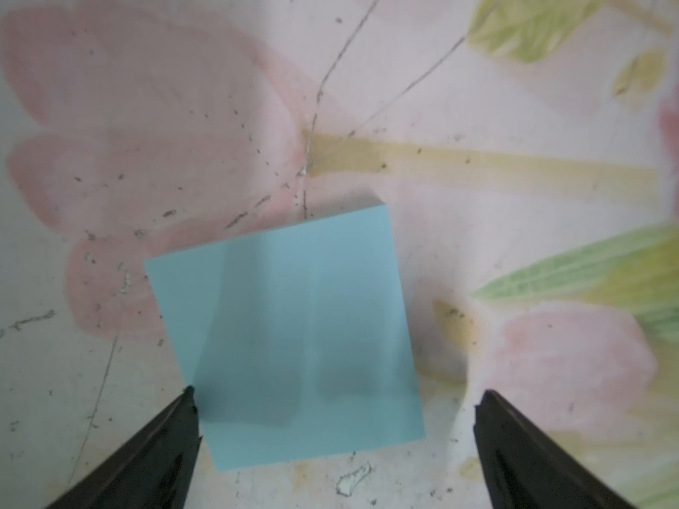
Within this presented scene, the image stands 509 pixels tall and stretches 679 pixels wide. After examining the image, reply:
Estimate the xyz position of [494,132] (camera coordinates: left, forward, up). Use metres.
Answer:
(-0.048, 0.087, 0.035)

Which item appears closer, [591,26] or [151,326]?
[591,26]

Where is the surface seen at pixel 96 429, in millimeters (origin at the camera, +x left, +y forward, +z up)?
(97, 115, -65)

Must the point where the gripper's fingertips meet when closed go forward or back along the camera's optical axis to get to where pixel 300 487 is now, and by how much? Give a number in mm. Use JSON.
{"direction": "forward", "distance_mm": 23}

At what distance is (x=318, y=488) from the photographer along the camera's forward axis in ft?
0.390

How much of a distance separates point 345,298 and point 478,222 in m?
0.049

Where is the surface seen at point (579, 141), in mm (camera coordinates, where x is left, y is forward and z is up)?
(-74, 87, 33)

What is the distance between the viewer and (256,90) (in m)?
0.086

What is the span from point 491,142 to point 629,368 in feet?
0.303

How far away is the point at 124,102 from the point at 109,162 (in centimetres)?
1.9

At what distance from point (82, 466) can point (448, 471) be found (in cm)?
15.0

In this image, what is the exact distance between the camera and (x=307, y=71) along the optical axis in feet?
0.277

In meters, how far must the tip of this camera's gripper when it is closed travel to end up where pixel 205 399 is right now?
0.046

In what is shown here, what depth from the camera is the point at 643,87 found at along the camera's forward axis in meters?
0.083

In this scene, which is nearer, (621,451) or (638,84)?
(638,84)

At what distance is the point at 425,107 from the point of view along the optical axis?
3.38 inches

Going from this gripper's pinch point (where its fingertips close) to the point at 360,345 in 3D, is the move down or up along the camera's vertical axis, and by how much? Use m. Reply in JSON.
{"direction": "up", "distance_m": 0.021}

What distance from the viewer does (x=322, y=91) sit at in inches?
3.37

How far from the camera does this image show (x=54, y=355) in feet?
0.356

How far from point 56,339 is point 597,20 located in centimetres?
20.3

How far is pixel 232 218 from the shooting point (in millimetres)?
95

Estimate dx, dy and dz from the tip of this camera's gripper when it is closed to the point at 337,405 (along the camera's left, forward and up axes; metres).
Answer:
(0.000, 0.001, 0.001)

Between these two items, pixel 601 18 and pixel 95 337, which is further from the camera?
pixel 95 337

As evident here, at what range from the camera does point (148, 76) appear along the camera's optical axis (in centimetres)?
8.6
